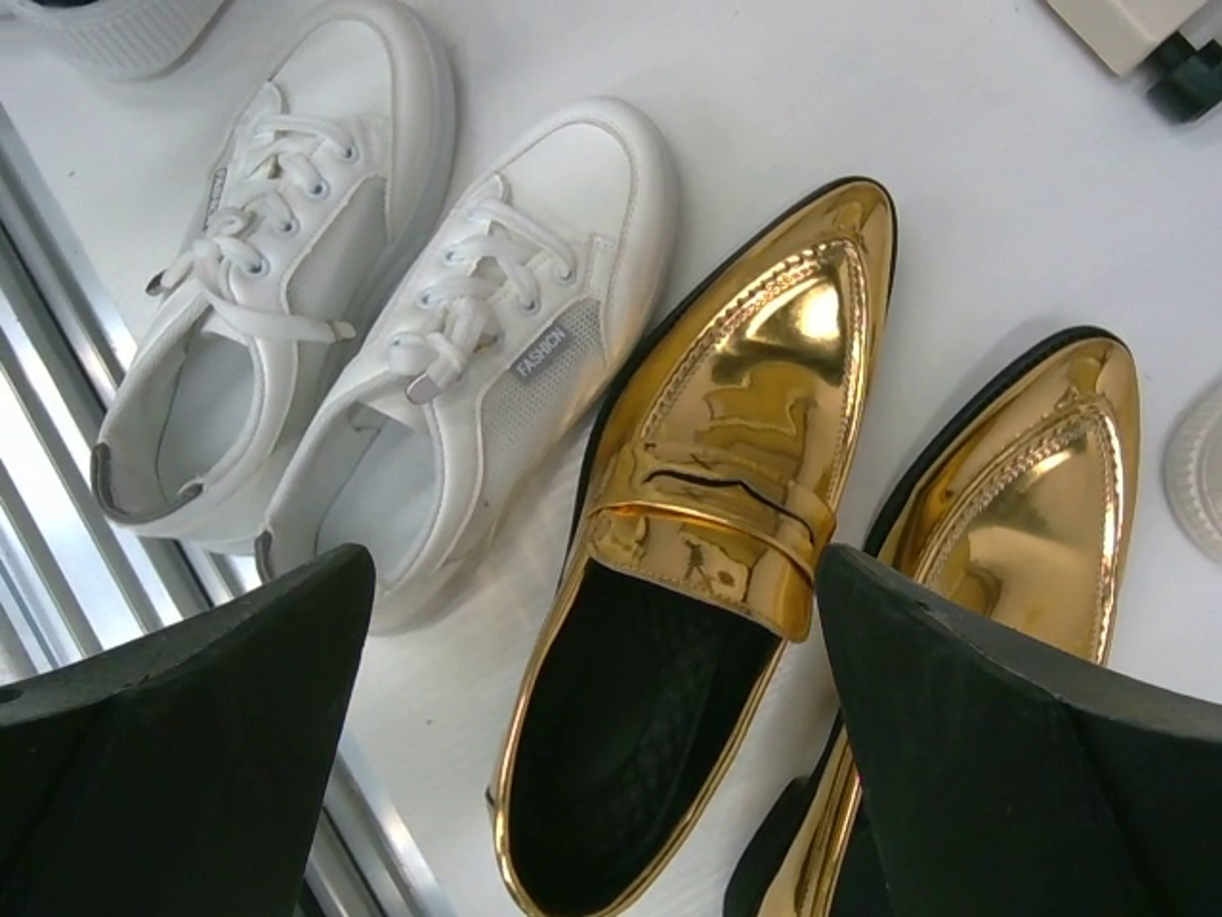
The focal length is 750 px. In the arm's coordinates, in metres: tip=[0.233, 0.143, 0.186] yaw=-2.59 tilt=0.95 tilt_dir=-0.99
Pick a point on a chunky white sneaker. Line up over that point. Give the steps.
Chunky white sneaker: at (527, 297)
Where the gripper would land: (605, 548)
Gap right in the image ≈ -0.030 m
Gap up in the image ≈ 0.091 m
Image right, in the arm's axes = (cos(yaw), sin(yaw)) = (cos(-2.59), sin(-2.59)) = (-0.852, -0.524)
Image up, in the arm's axes = (-sin(yaw), cos(yaw)) = (0.524, -0.852)
Move = gap right * image right + gap up * image up = -0.030 * (-0.852, -0.524) + 0.091 * (0.524, -0.852) = (0.073, -0.062) m
New position = tip + move = (0.233, 0.143) + (0.073, -0.062) = (0.306, 0.081) m
Distance to move = sqrt(0.073^2 + (-0.062)^2) = 0.096 m
Lined up before moving (within 0.02 m)? 0.096 >= 0.02, so no
